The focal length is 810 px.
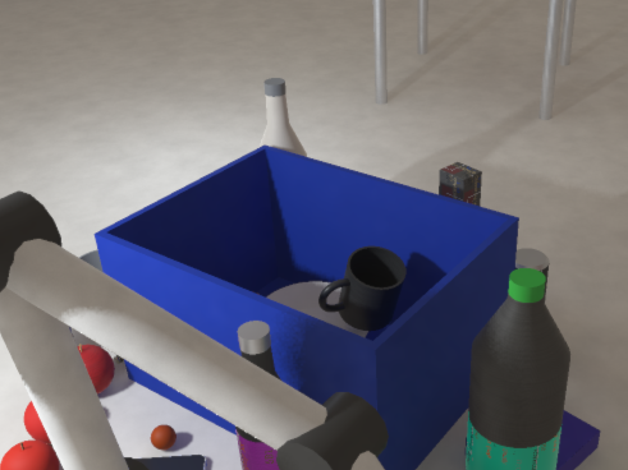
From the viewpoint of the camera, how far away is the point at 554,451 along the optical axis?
0.734 m

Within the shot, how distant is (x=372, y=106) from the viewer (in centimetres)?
187.4

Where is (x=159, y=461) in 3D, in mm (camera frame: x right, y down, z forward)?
(-176, 259, 935)

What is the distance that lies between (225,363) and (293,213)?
22.65 inches

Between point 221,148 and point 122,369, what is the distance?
2.338 feet

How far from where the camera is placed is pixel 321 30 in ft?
7.960

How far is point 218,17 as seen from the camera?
259.5 cm

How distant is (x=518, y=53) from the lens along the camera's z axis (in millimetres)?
2161

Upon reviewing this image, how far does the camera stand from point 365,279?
1.062 m

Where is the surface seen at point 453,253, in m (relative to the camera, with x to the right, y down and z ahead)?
(0.178, 0.023, 1.020)

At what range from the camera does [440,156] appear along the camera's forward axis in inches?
63.82

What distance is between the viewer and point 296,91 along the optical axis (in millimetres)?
1986

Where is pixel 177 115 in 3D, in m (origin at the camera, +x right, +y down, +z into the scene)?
(-0.309, -0.272, 1.886)

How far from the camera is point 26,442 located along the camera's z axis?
912 mm
